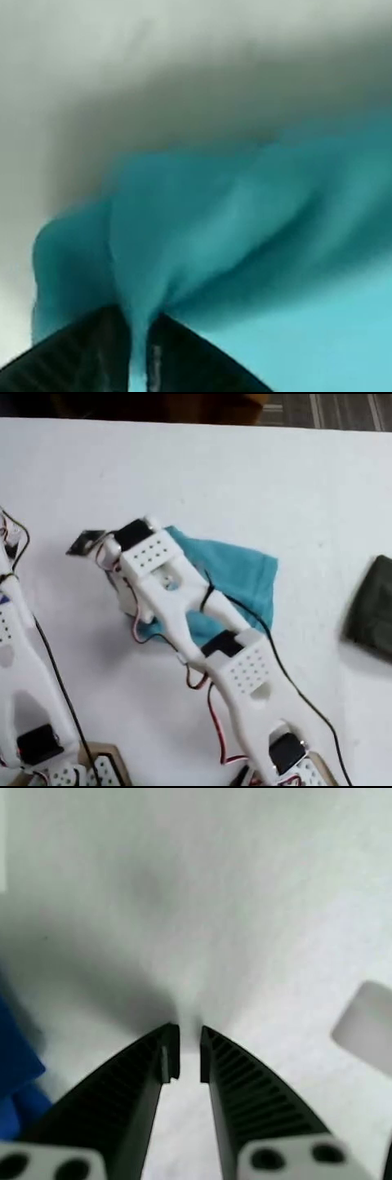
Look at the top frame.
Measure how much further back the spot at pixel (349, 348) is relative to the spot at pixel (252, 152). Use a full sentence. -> Relative to the spot at pixel (252, 152), the spot at pixel (349, 348) is further back by 2.1 centimeters.
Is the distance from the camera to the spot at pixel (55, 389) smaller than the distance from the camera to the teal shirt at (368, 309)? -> Yes.
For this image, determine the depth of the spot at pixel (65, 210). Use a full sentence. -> From the lens, the spot at pixel (65, 210) is about 13.7 centimeters away.
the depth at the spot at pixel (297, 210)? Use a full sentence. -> In this image, the depth of the spot at pixel (297, 210) is roughly 12.8 centimeters.
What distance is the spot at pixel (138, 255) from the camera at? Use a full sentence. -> From the lens, the spot at pixel (138, 255) is about 12.9 centimeters away.
